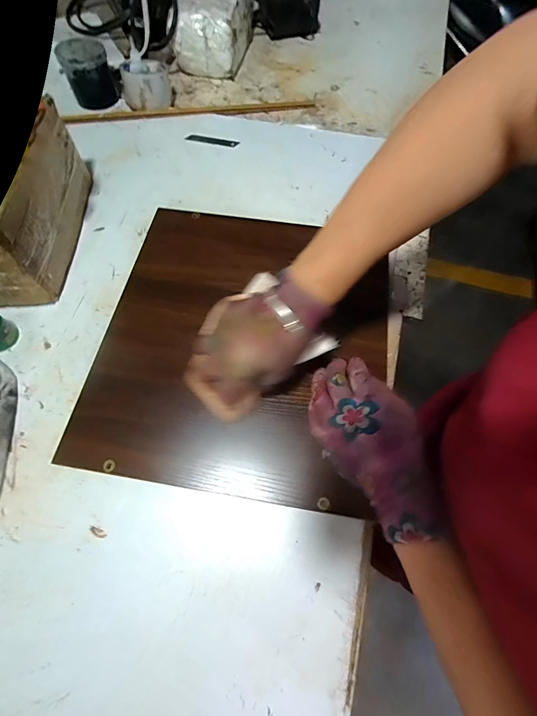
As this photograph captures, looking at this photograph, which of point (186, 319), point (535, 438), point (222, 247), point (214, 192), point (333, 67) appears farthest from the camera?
point (333, 67)

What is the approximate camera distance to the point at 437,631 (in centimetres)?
25.9

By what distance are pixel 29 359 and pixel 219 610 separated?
0.35 metres

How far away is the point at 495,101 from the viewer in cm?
20.5

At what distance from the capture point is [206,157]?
58.5 cm

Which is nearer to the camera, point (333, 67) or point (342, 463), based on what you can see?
point (342, 463)

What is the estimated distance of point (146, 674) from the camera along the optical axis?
0.942ft

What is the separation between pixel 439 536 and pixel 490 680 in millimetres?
93

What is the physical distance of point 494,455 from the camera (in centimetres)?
18.8

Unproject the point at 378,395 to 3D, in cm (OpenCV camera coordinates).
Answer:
(10.5, 3.6, 31.7)

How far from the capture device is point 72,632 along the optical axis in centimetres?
29.8

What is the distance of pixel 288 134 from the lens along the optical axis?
0.62m

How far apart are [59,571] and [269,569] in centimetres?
20.0

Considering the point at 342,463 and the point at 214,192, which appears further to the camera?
the point at 214,192

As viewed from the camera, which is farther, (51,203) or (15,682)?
(51,203)

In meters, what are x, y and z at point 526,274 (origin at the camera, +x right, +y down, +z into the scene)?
(1.179, -0.382, 1.518)

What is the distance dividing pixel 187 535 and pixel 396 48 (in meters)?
1.05

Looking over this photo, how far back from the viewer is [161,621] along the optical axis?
11.86 inches

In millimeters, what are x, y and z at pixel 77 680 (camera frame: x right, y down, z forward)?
(-163, 276, 284)

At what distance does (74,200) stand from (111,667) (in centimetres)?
55.1

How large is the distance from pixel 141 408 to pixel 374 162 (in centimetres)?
32.4

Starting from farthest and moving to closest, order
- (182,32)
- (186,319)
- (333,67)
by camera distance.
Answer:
(333,67)
(182,32)
(186,319)

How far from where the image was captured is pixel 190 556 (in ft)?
1.05
